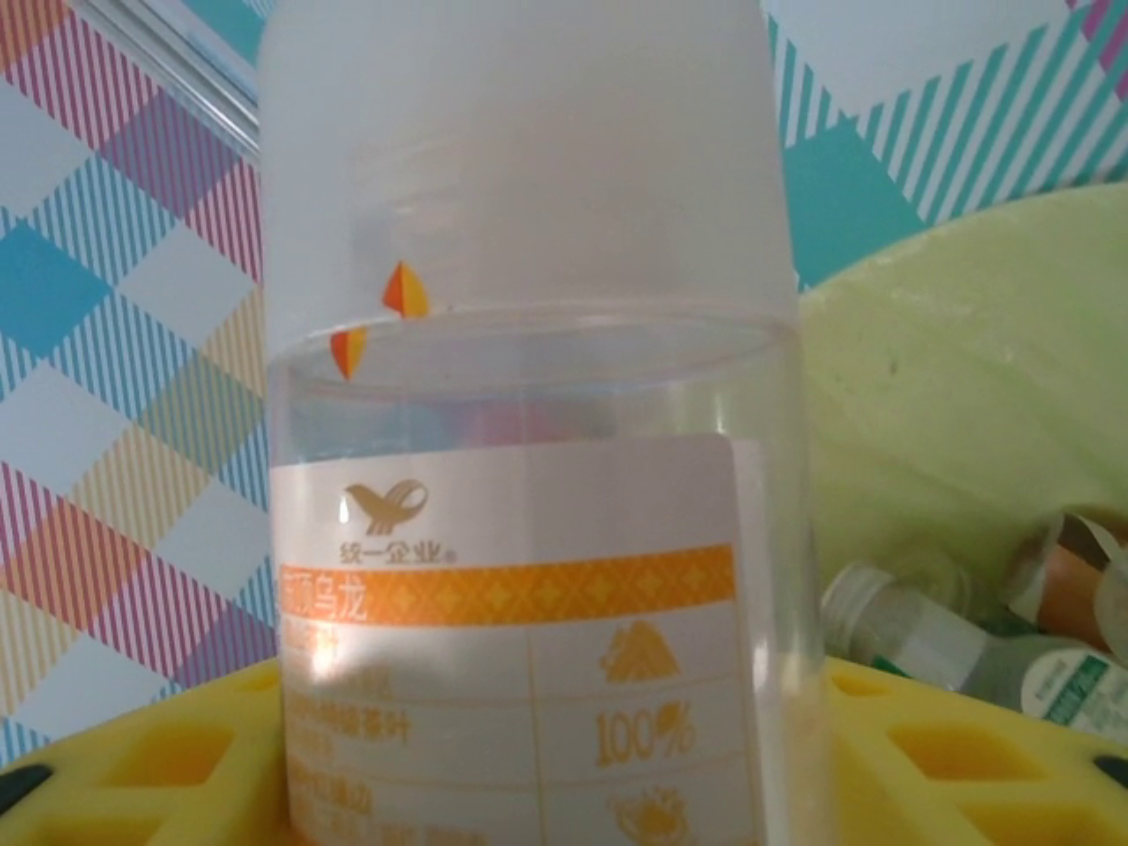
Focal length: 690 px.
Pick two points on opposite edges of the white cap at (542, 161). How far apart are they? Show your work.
Actual span ~ 5.4 cm
Edge pixels: (264, 179), (777, 146)
Span in pixels = sqrt((777 - 264)**2 + (179 - 146)**2) = 514 px
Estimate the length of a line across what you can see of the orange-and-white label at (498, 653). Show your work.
Actual span ~ 4.3 cm
Edge pixels: (284, 666), (765, 638)
Span in pixels = sqrt((765 - 284)**2 + (666 - 638)**2) = 482 px
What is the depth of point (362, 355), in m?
0.061
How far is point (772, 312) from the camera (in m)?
0.069
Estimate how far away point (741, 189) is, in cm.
6.8
